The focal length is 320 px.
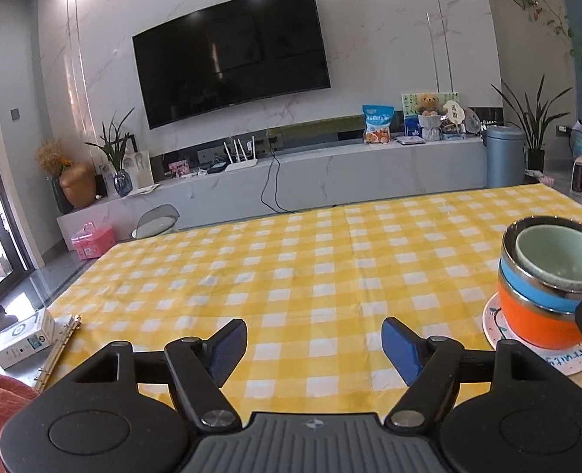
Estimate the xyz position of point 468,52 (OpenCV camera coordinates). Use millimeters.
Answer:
(1147, -1238, 1650)

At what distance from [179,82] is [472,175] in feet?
6.437

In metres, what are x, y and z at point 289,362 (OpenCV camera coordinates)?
(-0.003, 0.135, 0.330)

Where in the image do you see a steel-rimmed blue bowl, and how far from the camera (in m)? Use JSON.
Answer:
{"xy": [550, 294], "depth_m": 0.179}

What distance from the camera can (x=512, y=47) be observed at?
156.5 centimetres

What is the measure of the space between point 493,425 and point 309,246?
52.6cm

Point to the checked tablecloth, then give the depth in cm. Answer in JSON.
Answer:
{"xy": [313, 262], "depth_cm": 51.6}

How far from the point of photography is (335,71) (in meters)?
1.834

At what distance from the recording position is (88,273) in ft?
2.203

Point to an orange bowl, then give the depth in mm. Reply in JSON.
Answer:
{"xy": [533, 324], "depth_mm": 200}

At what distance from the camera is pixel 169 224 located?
1.622m

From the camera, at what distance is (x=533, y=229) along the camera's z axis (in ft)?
0.798

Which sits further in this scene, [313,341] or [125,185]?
[125,185]

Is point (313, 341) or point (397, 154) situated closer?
point (313, 341)

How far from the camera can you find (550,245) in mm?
236

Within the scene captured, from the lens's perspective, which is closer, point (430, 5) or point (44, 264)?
point (430, 5)

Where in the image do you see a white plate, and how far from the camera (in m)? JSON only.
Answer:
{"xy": [572, 363], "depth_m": 0.195}

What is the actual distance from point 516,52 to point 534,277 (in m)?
2.366

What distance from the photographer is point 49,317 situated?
41.5 cm

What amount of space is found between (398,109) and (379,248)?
1.709 meters

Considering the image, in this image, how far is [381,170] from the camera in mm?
1822

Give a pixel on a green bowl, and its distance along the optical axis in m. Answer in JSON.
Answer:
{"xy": [561, 257], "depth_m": 0.229}

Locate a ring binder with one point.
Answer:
(60, 348)
